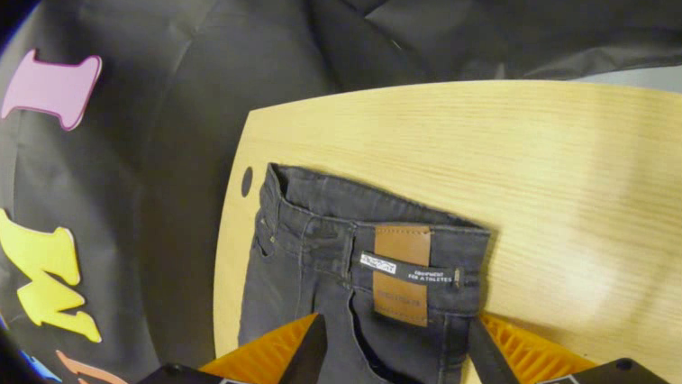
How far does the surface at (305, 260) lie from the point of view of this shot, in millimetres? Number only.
266
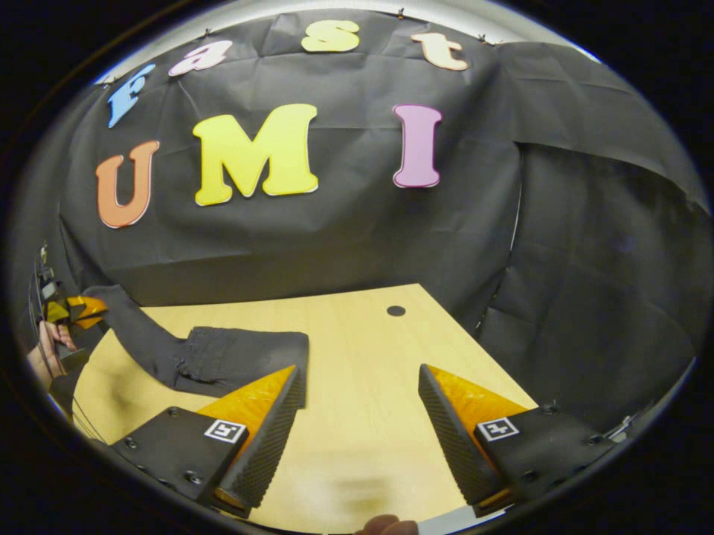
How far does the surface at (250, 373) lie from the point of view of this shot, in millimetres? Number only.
392
